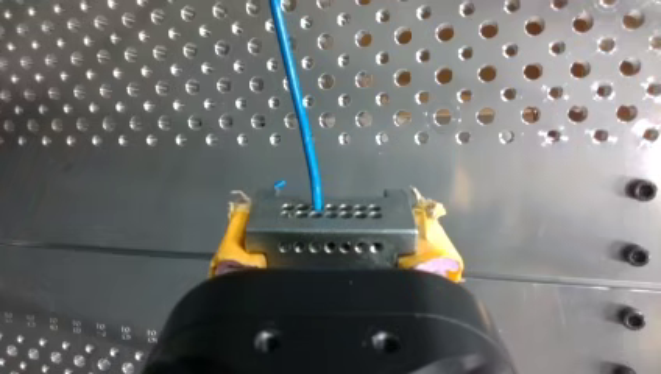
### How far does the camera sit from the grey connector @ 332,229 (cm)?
11.8cm from the camera.

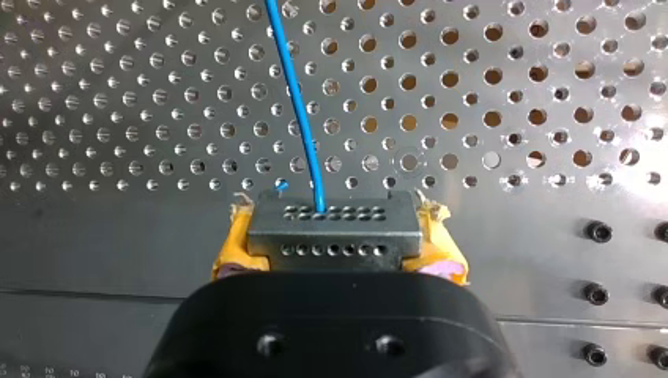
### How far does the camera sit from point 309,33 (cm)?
26.3cm from the camera.

